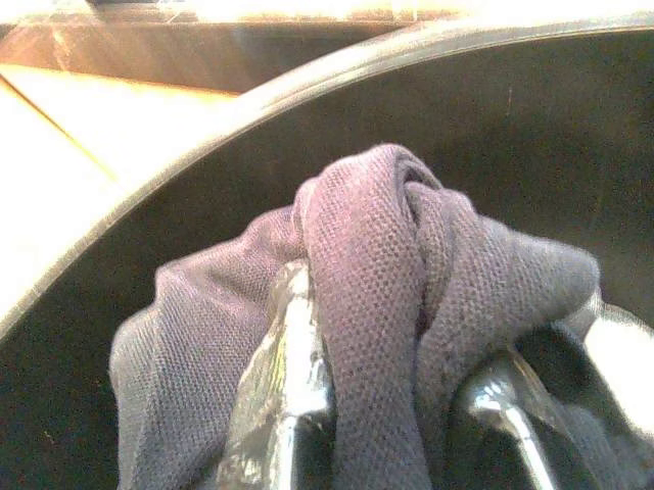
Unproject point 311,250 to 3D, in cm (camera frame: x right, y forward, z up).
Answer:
(-0.3, 7.2, -0.1)

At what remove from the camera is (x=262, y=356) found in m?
0.067

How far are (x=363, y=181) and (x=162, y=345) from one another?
58mm

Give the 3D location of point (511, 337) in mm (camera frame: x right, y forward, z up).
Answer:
(27, 63, -14)

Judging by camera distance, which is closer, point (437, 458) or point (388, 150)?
point (437, 458)

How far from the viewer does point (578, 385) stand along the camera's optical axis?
0.080 m

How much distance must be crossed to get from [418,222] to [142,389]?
6.9cm

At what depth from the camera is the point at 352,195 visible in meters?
0.074

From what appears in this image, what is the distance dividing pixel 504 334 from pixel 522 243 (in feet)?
0.055

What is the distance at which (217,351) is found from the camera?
9.5cm

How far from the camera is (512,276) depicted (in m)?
0.063

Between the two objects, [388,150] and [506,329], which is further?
[388,150]

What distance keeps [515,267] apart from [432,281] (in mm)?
13

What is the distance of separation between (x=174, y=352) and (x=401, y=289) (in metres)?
0.058

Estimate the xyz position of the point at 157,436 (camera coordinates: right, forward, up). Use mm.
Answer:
(-36, 85, -40)

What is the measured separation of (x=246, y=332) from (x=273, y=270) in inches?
0.68

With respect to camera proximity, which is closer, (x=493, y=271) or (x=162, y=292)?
(x=493, y=271)

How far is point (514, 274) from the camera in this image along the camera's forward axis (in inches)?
2.48

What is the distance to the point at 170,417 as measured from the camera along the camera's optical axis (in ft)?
0.285

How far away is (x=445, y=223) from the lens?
0.068 metres

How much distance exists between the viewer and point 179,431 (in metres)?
0.086
